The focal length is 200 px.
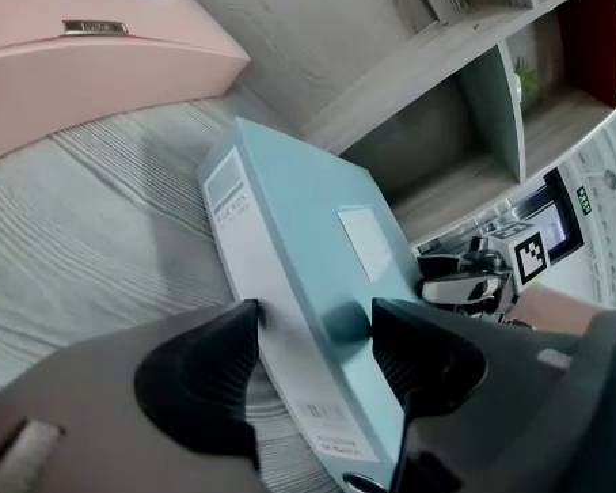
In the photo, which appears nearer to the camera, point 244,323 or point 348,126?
point 244,323

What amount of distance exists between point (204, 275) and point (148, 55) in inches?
5.48

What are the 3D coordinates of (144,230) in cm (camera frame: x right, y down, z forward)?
(-8.9, -0.5, 9.5)

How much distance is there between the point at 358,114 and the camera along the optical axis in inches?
7.29

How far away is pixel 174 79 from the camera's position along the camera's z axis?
10.8 centimetres

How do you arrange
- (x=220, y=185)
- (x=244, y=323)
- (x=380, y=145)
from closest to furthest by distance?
(x=244, y=323), (x=220, y=185), (x=380, y=145)

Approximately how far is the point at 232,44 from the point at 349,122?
0.149 metres

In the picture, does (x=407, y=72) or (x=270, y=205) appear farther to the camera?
(x=407, y=72)

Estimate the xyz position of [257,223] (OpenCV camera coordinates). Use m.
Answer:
(-0.024, -0.010, 0.094)

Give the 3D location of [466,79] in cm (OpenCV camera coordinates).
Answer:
(23.7, -23.3, 19.1)

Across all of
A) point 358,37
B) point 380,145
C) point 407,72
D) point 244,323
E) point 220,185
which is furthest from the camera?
point 380,145

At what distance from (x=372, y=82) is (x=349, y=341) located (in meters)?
0.278

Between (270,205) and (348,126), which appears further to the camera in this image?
(348,126)

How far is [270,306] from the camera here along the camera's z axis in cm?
9.5

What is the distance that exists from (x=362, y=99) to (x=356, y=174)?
4.45 inches

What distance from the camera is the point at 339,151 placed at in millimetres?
207

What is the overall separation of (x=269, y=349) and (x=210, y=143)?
163 millimetres

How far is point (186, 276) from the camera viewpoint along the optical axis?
107 millimetres

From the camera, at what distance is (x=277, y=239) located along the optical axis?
8.8cm

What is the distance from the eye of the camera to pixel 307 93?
253mm

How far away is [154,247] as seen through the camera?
0.097m

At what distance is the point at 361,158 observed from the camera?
1.173 feet

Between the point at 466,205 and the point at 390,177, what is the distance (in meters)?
0.161
